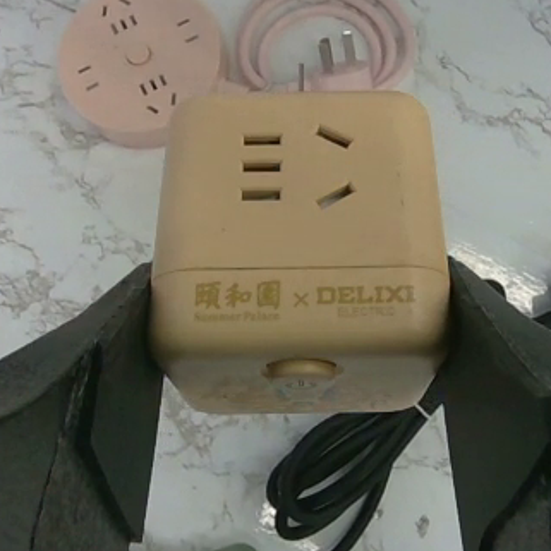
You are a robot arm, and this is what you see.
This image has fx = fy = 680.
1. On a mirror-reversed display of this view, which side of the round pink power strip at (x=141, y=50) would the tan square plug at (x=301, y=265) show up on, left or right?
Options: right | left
left
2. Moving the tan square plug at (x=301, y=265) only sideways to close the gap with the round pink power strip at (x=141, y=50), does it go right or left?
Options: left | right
left
